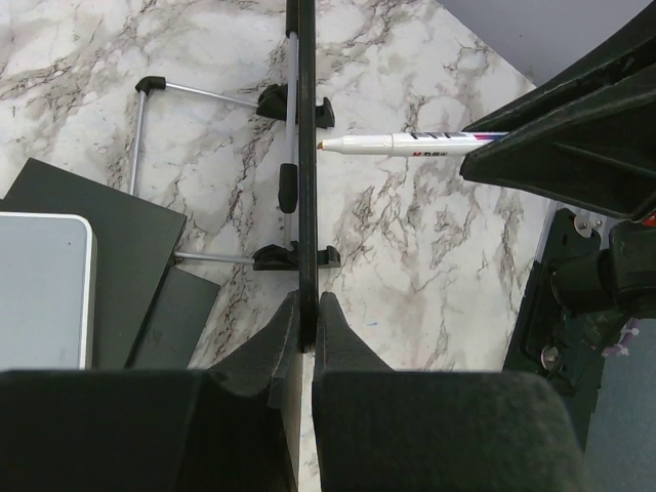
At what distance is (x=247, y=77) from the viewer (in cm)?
37.7

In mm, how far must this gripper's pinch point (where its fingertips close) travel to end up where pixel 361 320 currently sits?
214

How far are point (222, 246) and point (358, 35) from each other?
0.947 feet

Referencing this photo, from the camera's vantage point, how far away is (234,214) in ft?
1.109

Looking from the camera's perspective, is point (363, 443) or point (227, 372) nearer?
point (363, 443)

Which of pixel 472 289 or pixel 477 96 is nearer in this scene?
pixel 472 289

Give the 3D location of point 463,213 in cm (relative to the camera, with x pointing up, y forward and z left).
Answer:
(4.0, 43.4, -14.3)

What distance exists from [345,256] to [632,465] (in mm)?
389

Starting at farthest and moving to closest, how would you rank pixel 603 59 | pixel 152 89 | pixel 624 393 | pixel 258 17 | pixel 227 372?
pixel 624 393, pixel 258 17, pixel 152 89, pixel 603 59, pixel 227 372

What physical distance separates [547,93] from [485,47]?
1.397ft

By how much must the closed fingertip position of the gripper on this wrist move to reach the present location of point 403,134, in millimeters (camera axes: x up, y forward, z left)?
(68, 20, -37)

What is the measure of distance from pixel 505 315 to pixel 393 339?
0.461ft

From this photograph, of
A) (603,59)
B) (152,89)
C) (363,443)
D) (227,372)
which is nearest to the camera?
(363,443)

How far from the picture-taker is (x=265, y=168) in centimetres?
36.0

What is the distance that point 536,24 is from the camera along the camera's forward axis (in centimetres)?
52.2

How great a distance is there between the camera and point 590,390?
432 millimetres

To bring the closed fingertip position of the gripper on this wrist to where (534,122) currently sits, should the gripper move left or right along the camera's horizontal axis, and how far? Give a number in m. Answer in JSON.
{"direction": "right", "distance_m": 0.089}

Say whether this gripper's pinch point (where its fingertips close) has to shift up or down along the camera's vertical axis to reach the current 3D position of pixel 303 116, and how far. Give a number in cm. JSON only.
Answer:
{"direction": "up", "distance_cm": 6.3}

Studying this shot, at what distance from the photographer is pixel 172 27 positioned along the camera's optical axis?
36.1cm

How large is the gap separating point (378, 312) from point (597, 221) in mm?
336

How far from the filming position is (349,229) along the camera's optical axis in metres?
0.376

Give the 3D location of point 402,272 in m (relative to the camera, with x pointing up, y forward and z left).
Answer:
(-0.020, 0.386, -0.068)

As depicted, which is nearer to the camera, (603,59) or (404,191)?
(603,59)

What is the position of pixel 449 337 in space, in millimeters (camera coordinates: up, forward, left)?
(-84, 387, -114)

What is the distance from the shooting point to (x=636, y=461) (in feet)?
1.415

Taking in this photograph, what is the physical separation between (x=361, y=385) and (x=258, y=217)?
32.1 cm

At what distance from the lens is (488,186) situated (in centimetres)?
45.9
